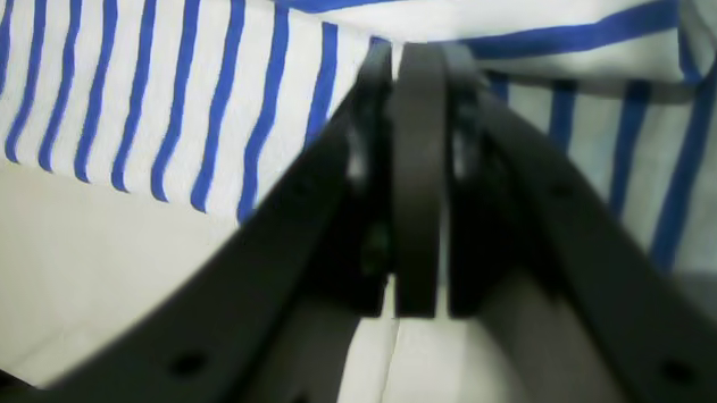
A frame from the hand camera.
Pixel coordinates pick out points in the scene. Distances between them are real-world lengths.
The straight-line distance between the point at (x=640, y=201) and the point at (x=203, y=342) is twelve centimetres.
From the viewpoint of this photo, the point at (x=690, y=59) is thirteen centimetres away.
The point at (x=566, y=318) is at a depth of seven centimetres.
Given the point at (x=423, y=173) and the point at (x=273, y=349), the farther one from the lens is the point at (x=423, y=173).
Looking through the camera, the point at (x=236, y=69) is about twenty-one centimetres away.
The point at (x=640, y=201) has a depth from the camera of fifteen centimetres.
